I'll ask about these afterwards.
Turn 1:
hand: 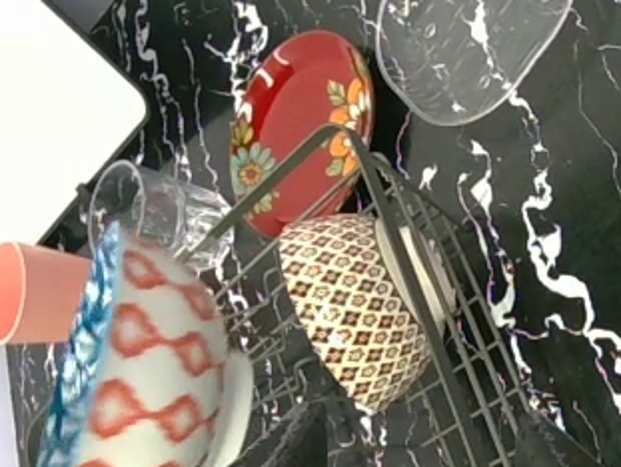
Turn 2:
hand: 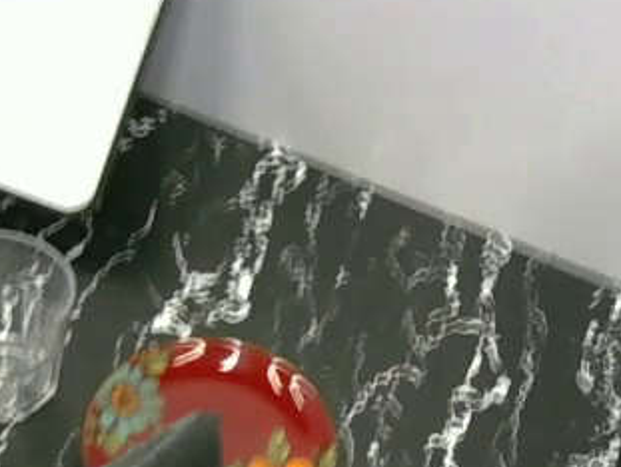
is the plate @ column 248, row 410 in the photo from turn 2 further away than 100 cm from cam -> no
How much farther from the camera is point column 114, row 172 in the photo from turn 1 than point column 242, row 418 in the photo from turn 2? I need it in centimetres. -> 13.1
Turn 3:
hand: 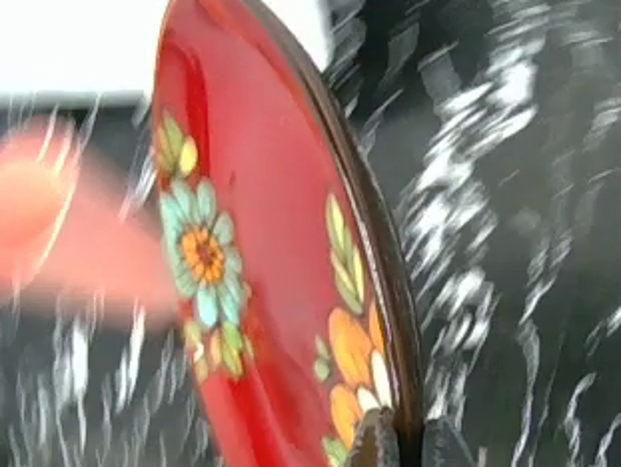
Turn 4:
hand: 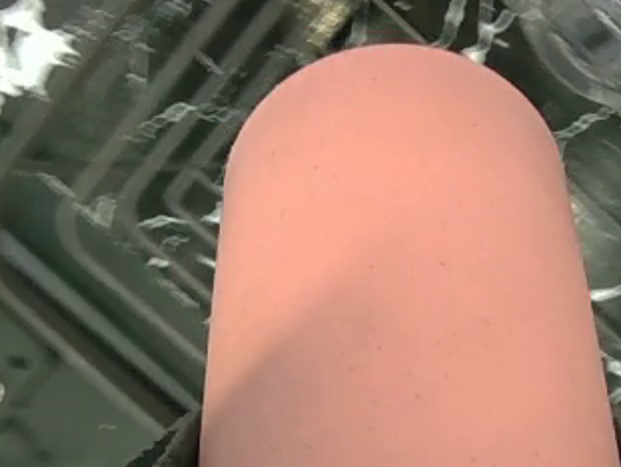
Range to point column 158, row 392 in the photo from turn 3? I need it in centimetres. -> 54.7
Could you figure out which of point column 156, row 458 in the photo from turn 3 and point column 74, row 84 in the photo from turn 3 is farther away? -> point column 74, row 84 in the photo from turn 3
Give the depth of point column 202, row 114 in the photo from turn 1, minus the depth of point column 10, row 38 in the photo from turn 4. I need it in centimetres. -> 39.6
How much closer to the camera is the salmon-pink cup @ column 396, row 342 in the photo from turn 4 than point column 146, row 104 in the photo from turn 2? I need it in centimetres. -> 64.9
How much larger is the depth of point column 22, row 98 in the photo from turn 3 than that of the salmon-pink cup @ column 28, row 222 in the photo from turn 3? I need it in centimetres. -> 22.1
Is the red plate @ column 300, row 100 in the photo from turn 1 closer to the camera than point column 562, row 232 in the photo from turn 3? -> no
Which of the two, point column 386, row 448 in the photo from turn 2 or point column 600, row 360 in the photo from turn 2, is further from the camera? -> point column 600, row 360 in the photo from turn 2
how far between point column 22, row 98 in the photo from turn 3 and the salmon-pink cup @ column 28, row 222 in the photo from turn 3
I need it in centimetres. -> 25.8
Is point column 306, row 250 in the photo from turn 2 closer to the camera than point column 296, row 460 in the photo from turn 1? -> no
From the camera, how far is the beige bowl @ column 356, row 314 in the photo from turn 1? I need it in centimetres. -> 38.1
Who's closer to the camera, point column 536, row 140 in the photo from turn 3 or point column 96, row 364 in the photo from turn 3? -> point column 536, row 140 in the photo from turn 3
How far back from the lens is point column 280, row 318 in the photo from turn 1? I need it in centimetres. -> 61.0
